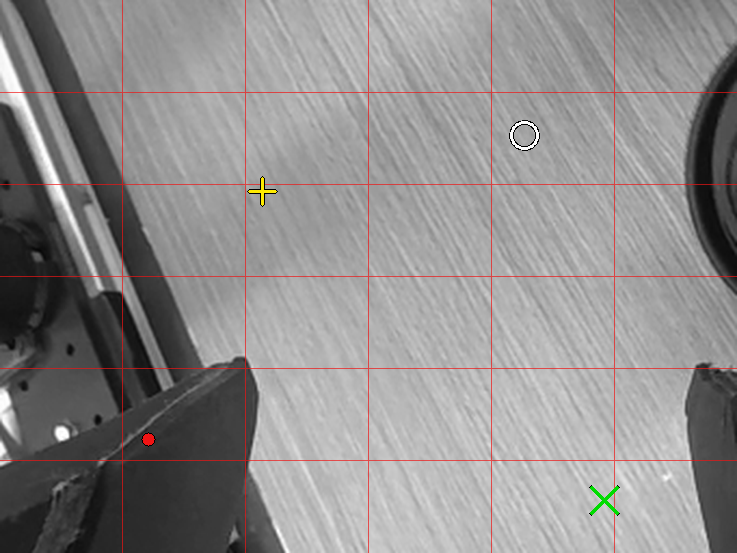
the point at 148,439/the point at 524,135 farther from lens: the point at 524,135
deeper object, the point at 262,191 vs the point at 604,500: the point at 262,191
